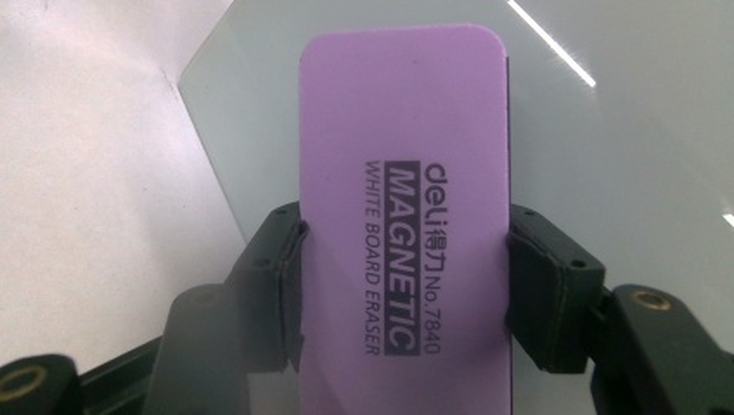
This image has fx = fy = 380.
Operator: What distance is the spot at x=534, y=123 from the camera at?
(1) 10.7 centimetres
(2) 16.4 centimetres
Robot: 1
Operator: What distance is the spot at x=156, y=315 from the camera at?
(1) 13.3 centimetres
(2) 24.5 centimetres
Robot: 1
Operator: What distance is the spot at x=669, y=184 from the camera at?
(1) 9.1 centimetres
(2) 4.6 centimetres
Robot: 1
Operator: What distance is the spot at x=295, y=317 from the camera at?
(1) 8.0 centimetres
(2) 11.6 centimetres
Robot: 1
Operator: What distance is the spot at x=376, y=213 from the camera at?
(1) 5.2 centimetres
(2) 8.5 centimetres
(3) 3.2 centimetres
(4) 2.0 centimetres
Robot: 2
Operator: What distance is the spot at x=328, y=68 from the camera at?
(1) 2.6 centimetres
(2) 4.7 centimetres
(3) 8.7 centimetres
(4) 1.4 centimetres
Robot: 3
